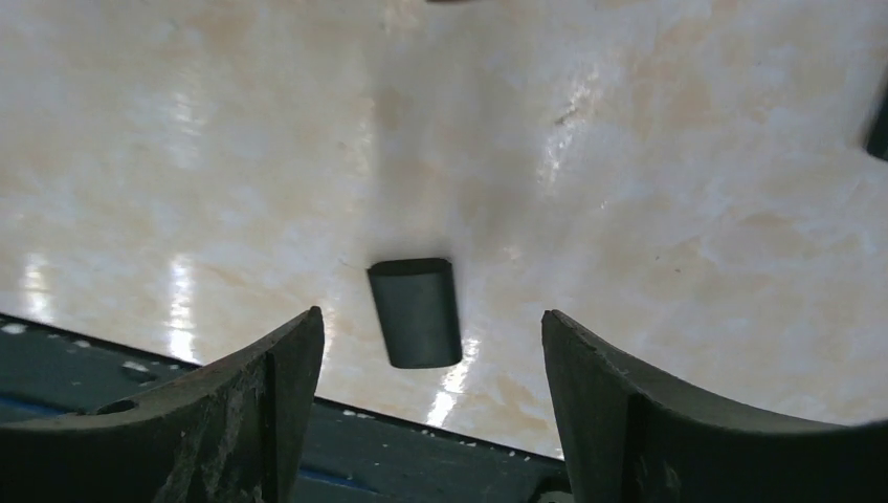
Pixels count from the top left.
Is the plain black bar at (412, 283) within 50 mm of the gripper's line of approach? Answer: Yes
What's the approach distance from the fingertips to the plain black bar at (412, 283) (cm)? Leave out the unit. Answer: 4.2
